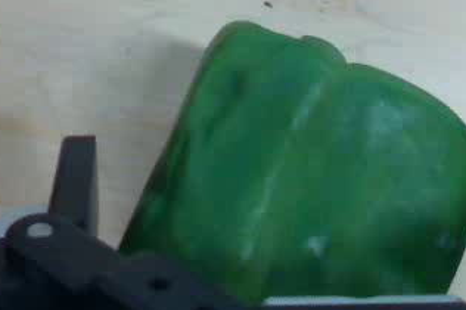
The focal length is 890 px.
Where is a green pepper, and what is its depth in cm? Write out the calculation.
Location: (311, 176)
Edge pixels: (175, 126), (465, 247)
Span in pixels = √((465 − 175)² + (247 − 126)²) = 314 px
Real span ≈ 6.0 cm
Depth = focal length × real span ÷ span in pixels = 890 × 6.0 ÷ 314 = 17.0 cm
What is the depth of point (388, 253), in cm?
16.1
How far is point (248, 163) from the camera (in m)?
0.173
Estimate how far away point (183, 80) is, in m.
0.245
